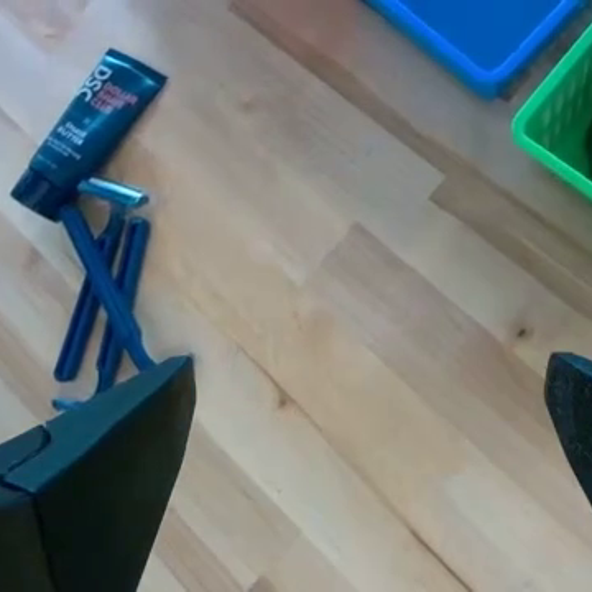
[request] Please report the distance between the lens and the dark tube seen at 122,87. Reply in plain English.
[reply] The depth is 11.7 in.
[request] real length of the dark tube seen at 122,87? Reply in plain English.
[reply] It measures roughly 4.0 in.
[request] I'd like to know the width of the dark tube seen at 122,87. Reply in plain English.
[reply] Maybe 1.3 in.
